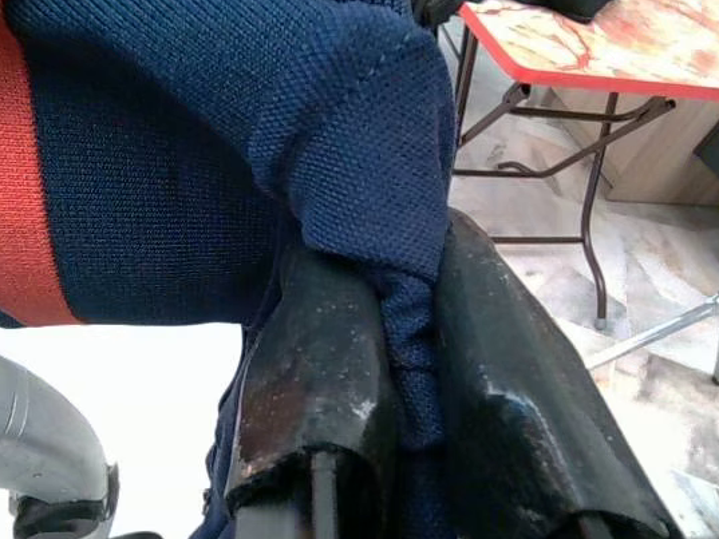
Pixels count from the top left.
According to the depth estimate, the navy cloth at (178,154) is 0.093 m from the camera.
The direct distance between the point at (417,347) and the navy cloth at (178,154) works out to 0.055 m.
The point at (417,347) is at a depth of 0.067 m.
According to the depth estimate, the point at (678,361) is 1.311 m from the camera.
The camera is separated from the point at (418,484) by 0.065 m.
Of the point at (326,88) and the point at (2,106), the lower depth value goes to the point at (326,88).
